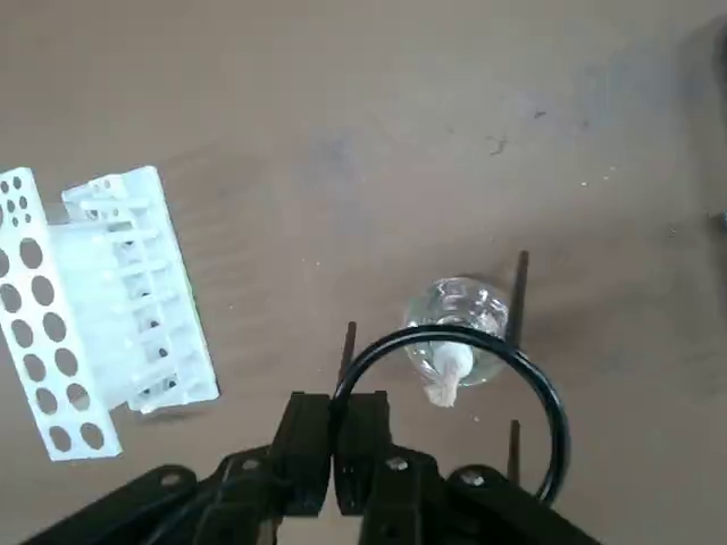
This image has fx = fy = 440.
Q1. For the log: distance between point (680, 468) and the rack at (102, 312)?
(1) 1782 millimetres
(2) 472 millimetres
(3) 917 millimetres
(4) 243 millimetres
A1. 2

Q2. For the log: distance between point (231, 78) and point (152, 267)?
(1) 180 millimetres
(2) 85 millimetres
A2. 1

Q3. For the log: distance between point (432, 52) and point (120, 30)?
(1) 180 millimetres
(2) 268 millimetres
A3. 2

Q4. For the log: distance between point (303, 75) and point (27, 328)?
(1) 572 millimetres
(2) 288 millimetres
(3) 204 millimetres
(4) 406 millimetres
A4. 2

